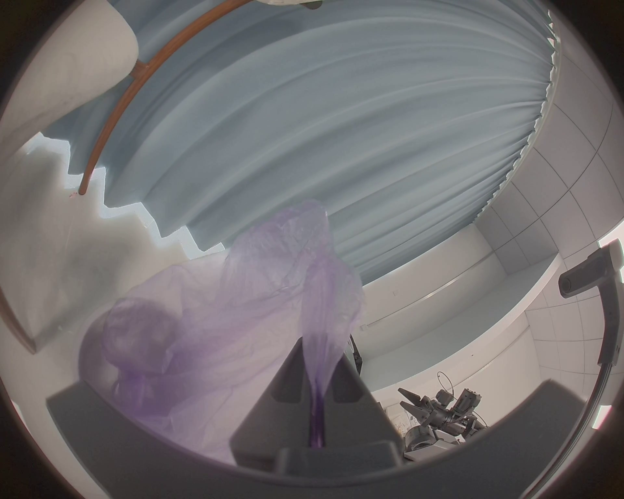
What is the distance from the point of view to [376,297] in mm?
2338

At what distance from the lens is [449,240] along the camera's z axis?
6.897 feet

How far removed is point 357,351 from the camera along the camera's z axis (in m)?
2.172

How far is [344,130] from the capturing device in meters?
0.470

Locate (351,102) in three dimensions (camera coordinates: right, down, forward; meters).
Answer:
(0.103, -0.379, 0.339)

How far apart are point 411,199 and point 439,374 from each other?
140.5 cm

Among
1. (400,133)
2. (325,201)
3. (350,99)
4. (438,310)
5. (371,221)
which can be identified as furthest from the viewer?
(438,310)

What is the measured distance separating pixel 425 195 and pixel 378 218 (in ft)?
1.149

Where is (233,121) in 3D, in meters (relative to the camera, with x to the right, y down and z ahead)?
(-0.205, -0.338, 0.349)

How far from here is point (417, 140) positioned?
1.945 feet

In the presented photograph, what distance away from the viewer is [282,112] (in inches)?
13.75

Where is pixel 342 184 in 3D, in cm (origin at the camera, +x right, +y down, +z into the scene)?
(12.7, -27.2, 66.6)

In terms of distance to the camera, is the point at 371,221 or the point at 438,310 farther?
the point at 438,310

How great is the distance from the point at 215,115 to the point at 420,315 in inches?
109.95

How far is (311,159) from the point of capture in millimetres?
504

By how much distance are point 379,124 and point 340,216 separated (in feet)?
1.529

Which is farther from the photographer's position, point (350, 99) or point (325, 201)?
point (325, 201)

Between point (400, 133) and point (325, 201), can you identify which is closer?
point (400, 133)

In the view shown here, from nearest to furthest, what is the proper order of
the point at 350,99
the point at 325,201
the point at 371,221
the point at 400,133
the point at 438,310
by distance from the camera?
the point at 350,99
the point at 400,133
the point at 325,201
the point at 371,221
the point at 438,310

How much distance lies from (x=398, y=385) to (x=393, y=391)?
0.256 feet

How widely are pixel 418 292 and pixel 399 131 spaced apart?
231.5cm

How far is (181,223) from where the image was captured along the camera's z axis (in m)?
0.463

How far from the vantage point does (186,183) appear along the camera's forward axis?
0.401m
